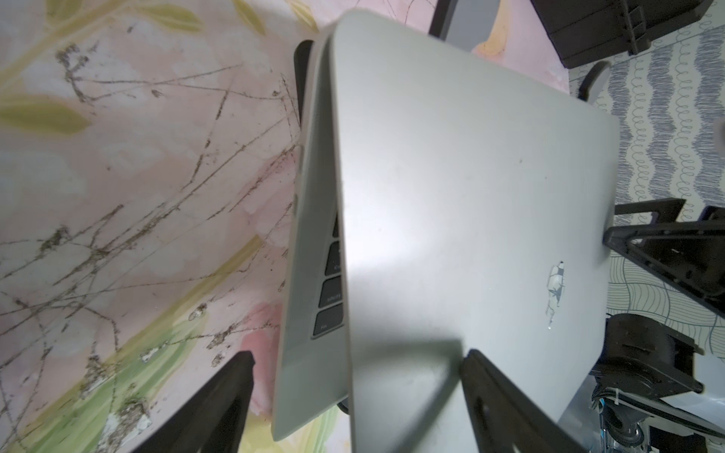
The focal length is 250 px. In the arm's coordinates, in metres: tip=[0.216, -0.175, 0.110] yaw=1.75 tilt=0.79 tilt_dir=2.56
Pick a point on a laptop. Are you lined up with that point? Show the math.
Laptop: pixel (457, 172)
Going straight down, the gripper lands at: (358, 364)
Offset right in the picture ≈ 0.022 m
Offset up in the picture ≈ 0.065 m
Picture right, in the arm's axes = (cos(yaw), sin(yaw)) = (cos(1.75), sin(1.75)) = (-0.178, 0.984)
Picture up, in the arm's axes = (-sin(yaw), cos(yaw)) = (-0.984, -0.178)
Move = offset right × picture right + offset up × picture up = 0.022 × (-0.178, 0.984) + 0.065 × (-0.984, -0.178) = (-0.068, 0.010) m
Goal = tip + move = (0.216, -0.175) + (-0.068, 0.010) = (0.148, -0.165) m
Distance to move = √((-0.068)² + 0.010²) = 0.069 m
Lined up (within 0.02 m)? 0.069 ≥ 0.02, so no
